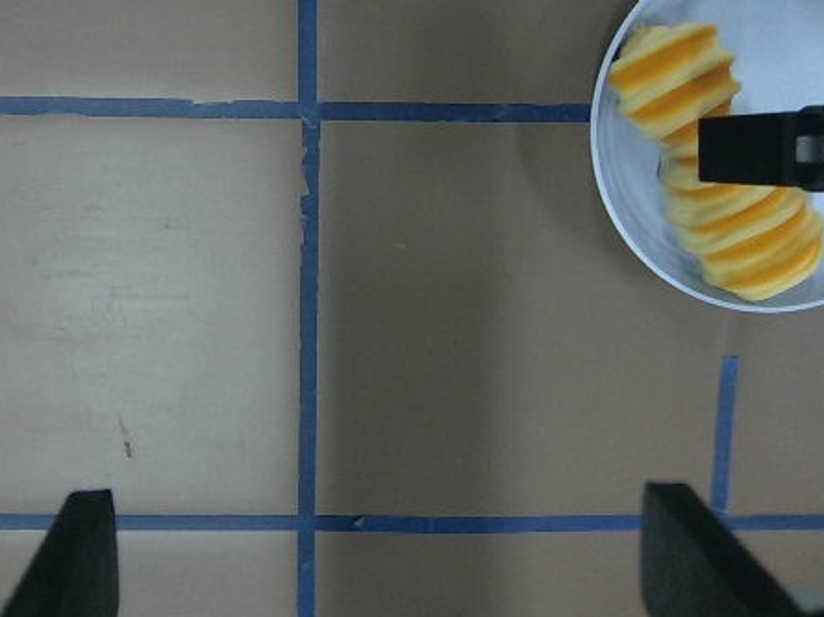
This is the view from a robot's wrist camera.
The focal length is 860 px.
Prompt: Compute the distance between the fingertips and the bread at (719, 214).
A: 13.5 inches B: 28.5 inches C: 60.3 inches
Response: A

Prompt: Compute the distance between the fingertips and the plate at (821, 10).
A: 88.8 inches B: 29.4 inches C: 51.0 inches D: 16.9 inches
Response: D

